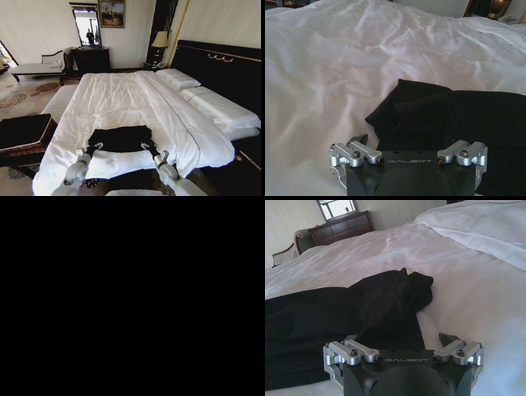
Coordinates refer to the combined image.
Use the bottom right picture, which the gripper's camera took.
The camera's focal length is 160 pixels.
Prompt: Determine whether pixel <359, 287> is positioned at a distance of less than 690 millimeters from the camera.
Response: Yes.

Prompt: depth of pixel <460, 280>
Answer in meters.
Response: 0.292

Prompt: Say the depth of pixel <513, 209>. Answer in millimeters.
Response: 379

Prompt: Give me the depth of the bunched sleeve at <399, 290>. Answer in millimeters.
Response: 262

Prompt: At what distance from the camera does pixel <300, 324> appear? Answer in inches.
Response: 10.3

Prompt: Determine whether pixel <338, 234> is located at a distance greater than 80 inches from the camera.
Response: Yes.

